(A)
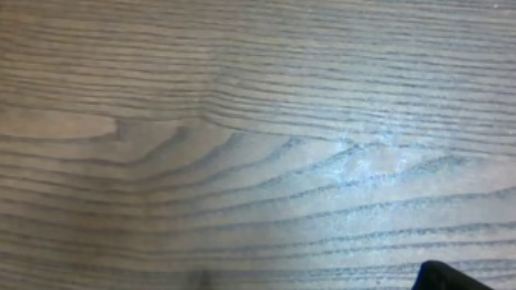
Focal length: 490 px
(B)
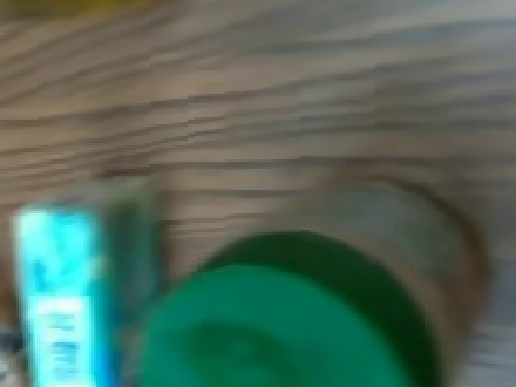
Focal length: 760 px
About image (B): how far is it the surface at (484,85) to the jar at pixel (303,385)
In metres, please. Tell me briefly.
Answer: Roughly 0.100 m.
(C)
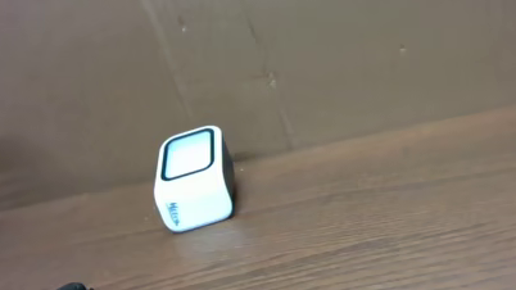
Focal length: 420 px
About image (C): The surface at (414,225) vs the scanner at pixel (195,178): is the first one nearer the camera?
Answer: yes
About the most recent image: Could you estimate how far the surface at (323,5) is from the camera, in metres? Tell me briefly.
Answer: Maybe 0.560 m.
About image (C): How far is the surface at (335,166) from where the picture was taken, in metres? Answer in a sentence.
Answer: It's 0.562 m away.
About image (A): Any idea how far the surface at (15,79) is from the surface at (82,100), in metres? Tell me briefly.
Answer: Around 0.044 m, point to point.
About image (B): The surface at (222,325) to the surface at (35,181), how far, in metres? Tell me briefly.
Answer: approx 0.145 m
